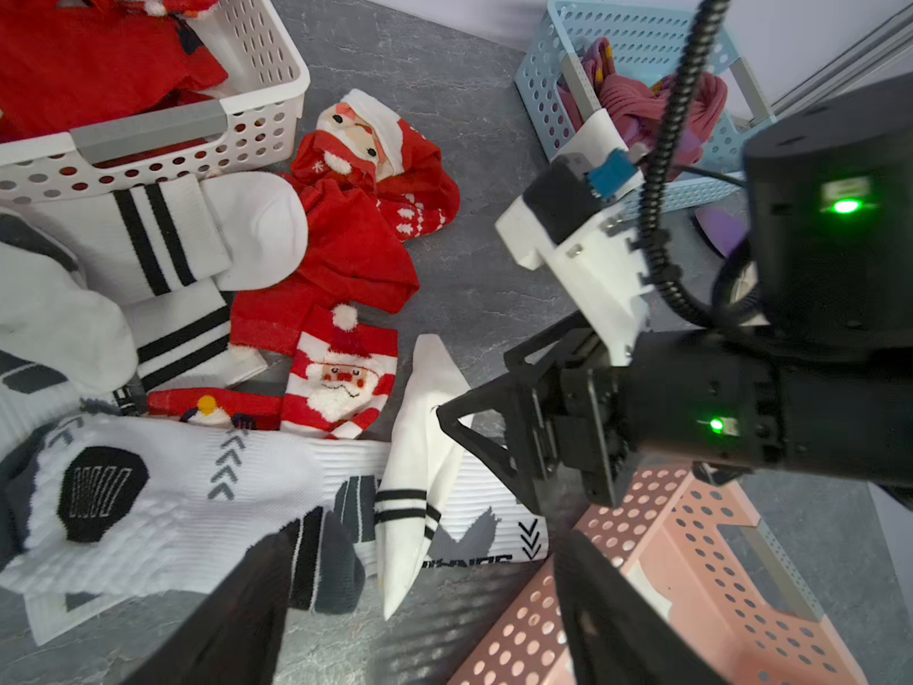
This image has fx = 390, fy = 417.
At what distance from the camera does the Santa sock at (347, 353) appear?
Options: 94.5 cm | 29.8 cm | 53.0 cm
29.8 cm
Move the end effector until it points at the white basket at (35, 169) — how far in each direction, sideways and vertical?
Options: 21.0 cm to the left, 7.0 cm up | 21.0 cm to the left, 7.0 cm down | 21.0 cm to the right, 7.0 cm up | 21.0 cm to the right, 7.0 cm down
21.0 cm to the left, 7.0 cm up
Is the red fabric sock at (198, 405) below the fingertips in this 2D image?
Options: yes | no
no
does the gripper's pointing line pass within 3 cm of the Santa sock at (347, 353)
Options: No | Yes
No
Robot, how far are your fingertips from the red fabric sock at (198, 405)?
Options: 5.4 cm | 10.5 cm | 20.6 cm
20.6 cm
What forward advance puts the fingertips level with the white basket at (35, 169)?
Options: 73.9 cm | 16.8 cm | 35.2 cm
16.8 cm
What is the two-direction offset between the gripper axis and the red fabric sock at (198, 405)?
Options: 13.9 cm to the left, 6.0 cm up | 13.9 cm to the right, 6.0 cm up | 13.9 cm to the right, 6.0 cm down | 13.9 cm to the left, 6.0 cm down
13.9 cm to the left, 6.0 cm down
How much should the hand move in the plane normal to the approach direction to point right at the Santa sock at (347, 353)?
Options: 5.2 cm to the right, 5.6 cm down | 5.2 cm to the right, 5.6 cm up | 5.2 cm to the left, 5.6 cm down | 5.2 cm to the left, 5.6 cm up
5.2 cm to the left, 5.6 cm down
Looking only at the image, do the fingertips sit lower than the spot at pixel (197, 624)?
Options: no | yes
no
